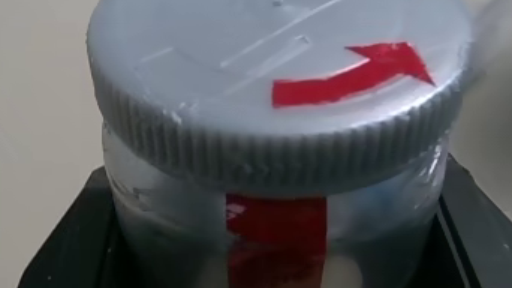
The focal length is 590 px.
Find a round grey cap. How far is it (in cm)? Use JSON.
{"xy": [277, 65], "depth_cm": 7.1}
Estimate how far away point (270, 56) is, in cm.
7.2
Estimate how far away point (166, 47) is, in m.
0.074
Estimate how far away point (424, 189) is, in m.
0.081
